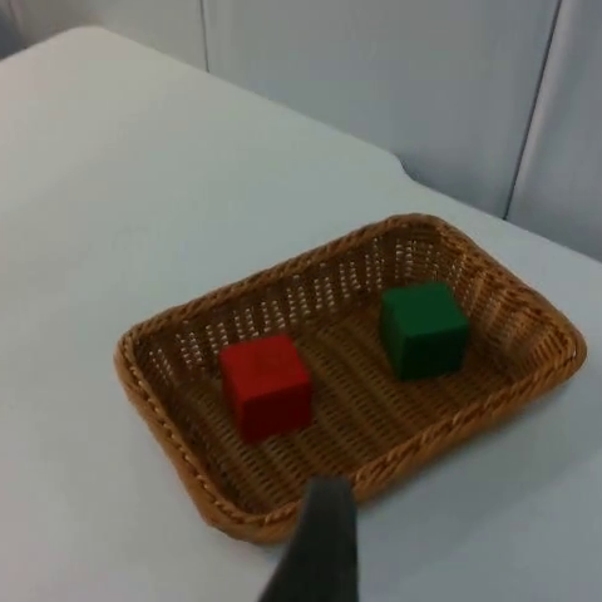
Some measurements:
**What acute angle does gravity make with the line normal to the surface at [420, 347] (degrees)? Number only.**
90

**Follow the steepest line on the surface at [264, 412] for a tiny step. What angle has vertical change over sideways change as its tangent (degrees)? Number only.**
90

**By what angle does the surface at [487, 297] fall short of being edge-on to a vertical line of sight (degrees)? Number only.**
19

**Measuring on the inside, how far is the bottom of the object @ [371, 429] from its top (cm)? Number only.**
6

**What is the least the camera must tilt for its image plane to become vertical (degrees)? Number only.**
44

